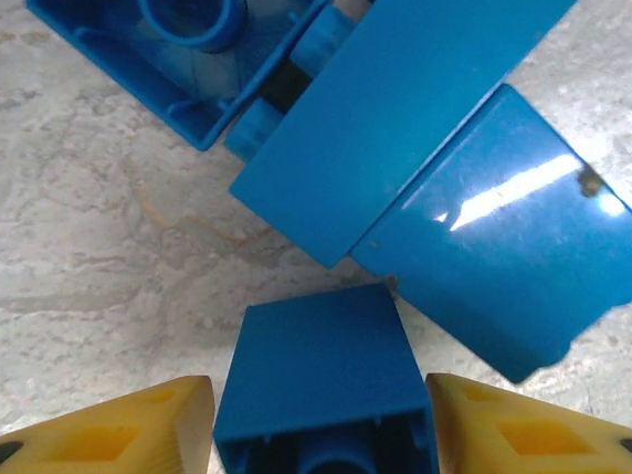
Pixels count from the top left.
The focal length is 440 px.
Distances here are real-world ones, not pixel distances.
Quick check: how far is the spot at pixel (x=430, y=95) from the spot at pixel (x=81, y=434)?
74 millimeters
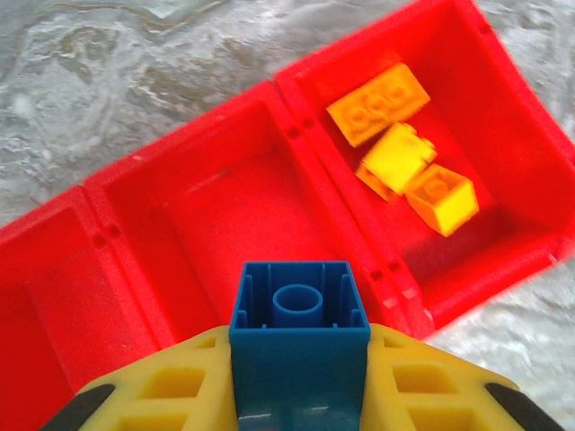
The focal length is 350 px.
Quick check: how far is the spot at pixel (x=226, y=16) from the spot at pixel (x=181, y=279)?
213 millimeters
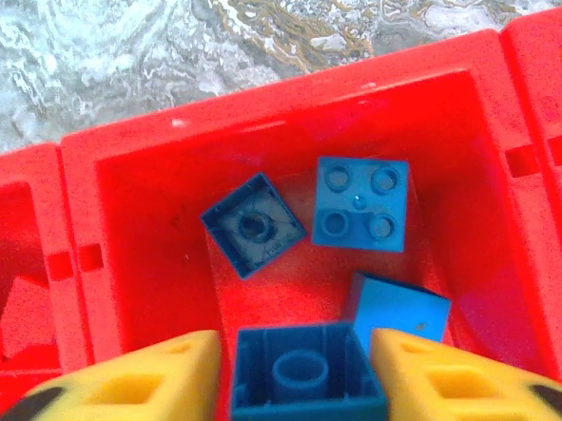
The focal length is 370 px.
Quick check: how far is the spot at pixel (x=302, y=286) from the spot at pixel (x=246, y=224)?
38 millimeters
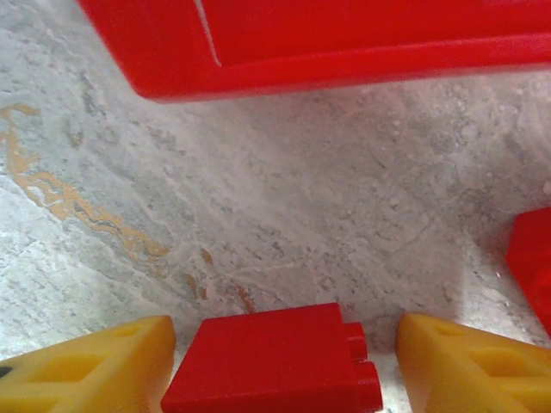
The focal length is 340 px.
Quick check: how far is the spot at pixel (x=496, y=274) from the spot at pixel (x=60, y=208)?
118 millimeters
